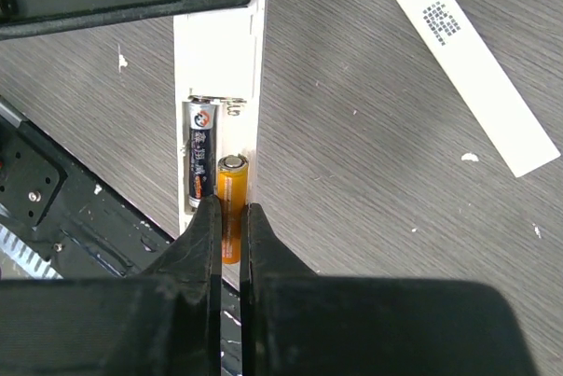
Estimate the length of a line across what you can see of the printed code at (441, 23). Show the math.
Actual size ≈ 2.4 cm
Edge pixels: (430, 6), (450, 36)
Size in the image = √((450 − 430)² + (36 − 6)²) = 36 px
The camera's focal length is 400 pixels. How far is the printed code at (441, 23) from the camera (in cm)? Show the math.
Distance = focal length × actual size ÷ size in the image = 400 × 2.4 ÷ 36 = 26.7 cm
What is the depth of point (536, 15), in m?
0.25
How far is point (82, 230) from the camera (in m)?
0.37
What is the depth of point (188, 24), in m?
0.13
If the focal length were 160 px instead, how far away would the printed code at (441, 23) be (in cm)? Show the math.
Distance = focal length × actual size ÷ size in the image = 160 × 2.4 ÷ 36 = 10.7 cm
